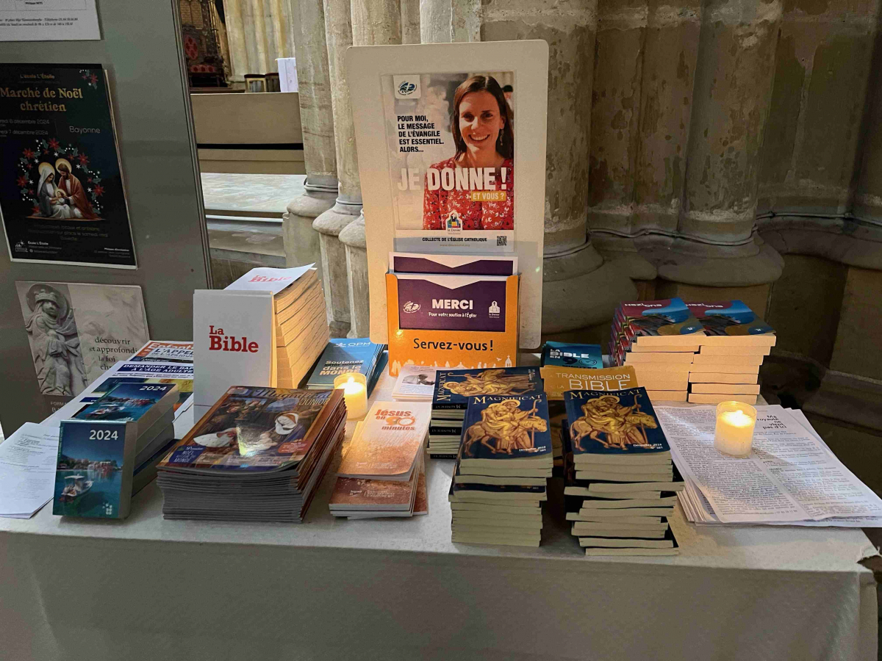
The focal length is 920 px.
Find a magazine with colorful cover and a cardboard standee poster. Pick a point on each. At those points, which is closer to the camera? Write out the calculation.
Magazine with colorful cover: pixel (254, 430), depth ~ 123.8 cm
Cardboard standee poster: pixel (453, 159), depth ~ 140.5 cm
Compare the depths: 123.8 < 140.5
Answer: magazine with colorful cover
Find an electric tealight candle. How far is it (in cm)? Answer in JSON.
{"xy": [735, 428], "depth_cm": 126.4}
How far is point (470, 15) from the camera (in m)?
1.738
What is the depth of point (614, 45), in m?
2.013
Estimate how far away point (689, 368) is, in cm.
141.1
